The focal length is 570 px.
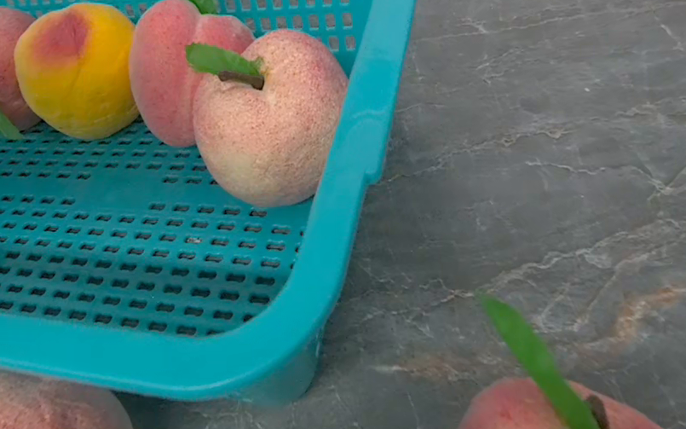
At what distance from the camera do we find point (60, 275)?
0.978ft

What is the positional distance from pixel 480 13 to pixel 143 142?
22.8 centimetres

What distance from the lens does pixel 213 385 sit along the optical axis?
0.13 m

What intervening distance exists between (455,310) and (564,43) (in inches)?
6.87

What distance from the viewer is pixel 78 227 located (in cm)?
31.6

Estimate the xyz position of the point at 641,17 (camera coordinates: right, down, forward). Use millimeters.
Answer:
(173, -108, 331)

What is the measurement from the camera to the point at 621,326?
23.2 centimetres

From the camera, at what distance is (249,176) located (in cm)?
24.9

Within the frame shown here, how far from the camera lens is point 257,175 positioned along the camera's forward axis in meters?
0.25

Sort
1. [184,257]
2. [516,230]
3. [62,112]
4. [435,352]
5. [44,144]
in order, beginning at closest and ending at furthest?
[435,352], [516,230], [184,257], [62,112], [44,144]

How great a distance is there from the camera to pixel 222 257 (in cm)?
28.5

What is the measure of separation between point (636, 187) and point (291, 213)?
0.16 meters

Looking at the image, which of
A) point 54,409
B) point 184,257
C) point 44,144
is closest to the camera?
point 54,409

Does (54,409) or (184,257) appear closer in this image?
(54,409)

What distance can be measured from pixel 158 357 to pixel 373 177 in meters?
0.07

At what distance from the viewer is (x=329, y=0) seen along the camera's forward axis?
0.32m

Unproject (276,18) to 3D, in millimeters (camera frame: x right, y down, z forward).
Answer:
(-41, -113, 339)

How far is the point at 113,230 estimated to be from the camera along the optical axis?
12.16 inches

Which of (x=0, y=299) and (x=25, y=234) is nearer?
(x=0, y=299)

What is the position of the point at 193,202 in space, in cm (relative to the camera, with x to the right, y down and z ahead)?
(-8.2, -0.7, 30.9)

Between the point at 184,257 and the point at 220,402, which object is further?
the point at 184,257

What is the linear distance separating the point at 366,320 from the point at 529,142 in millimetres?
121

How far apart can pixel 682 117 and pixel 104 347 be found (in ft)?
0.91
